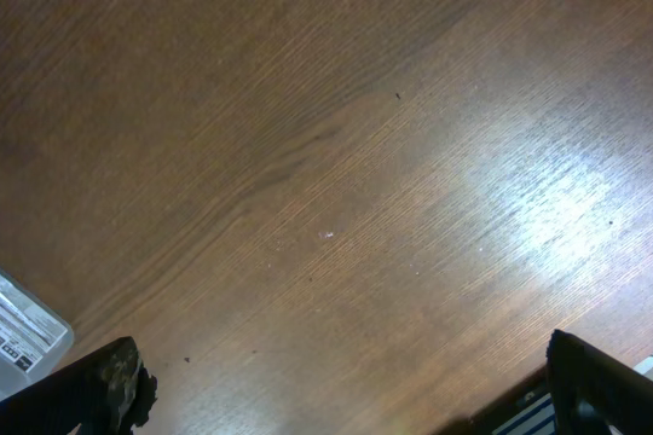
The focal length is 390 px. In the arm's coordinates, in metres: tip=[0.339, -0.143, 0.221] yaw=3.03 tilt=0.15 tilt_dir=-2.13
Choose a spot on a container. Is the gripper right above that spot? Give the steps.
Container: at (9, 337)
Where the gripper would land: (311, 177)
Error right in the picture ≈ -0.219 m
Error up in the picture ≈ -0.105 m
Picture right, in the arm's axes = (cos(yaw), sin(yaw)) = (cos(3.03), sin(3.03)) = (-0.994, 0.111)
Picture up, in the arm's axes = (-sin(yaw), cos(yaw)) = (-0.111, -0.994)
Move = error right * picture right + error up * picture up = -0.219 * (-0.994, 0.111) + (-0.105) * (-0.111, -0.994) = (0.229, 0.080) m
New position = tip + move = (0.339, -0.143) + (0.229, 0.080) = (0.568, -0.063) m
Length of the move = sqrt(0.229^2 + 0.080^2) = 0.243 m
Lined up (within 0.02 m)? 0.243 >= 0.02, so no
